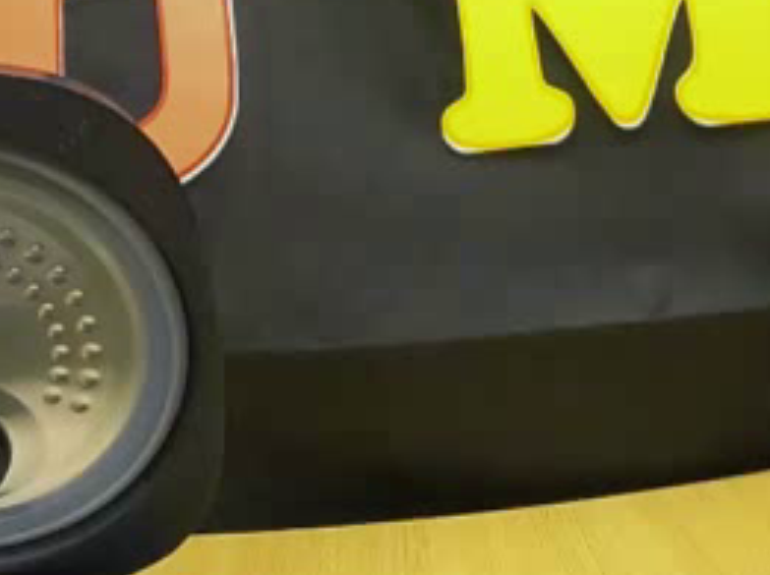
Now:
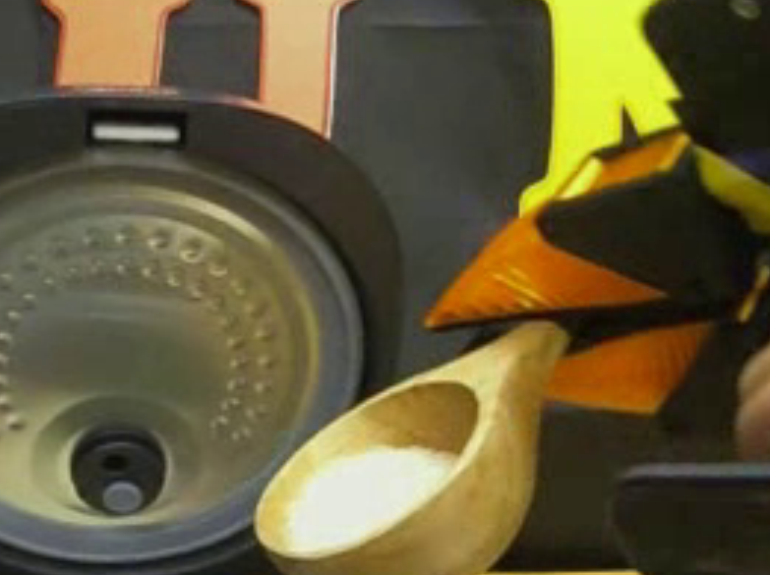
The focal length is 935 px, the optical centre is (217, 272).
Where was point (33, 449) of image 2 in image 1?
out of view
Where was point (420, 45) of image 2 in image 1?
out of view
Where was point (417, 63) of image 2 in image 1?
out of view
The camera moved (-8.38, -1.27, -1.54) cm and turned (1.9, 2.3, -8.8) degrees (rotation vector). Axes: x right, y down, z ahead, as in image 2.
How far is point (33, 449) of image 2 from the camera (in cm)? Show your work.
In image 1: out of view, so can't triangulate
Depth by eye ≈ 34.8 cm
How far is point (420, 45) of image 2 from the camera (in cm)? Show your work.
In image 1: out of view, so can't triangulate
Depth by eye ≈ 78.3 cm
